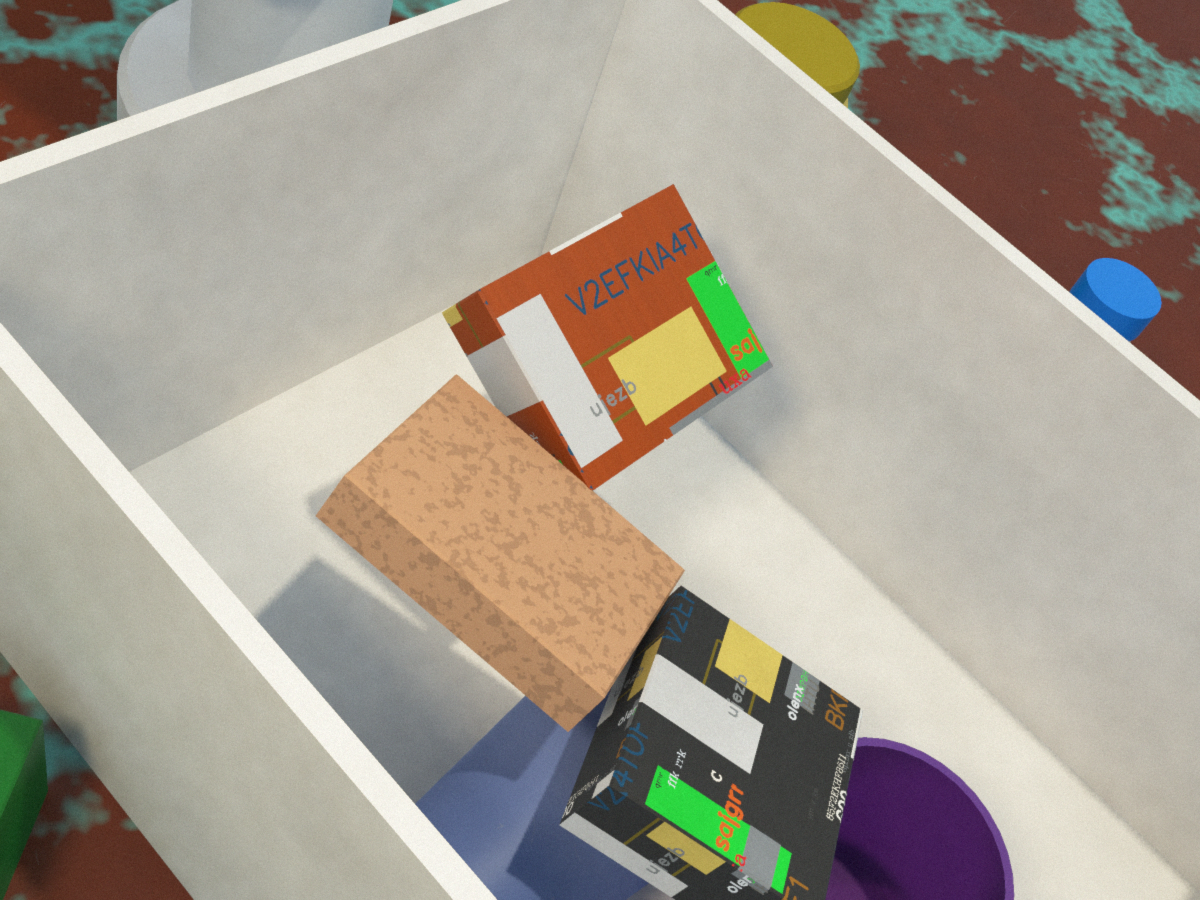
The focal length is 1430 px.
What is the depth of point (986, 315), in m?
0.503
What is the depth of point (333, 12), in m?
0.572
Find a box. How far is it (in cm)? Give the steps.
Position in the image: (611, 339)
Edges: (556, 247), (664, 441)
Apparent size = sqrt((664 - 556)^2 + (441 - 247)^2) = 222 px
True size ≈ 7.1 cm
Distance = focal length * true size / apparent size = 1430 * 7.1 / 222 = 45.7 cm
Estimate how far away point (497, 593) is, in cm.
39.4
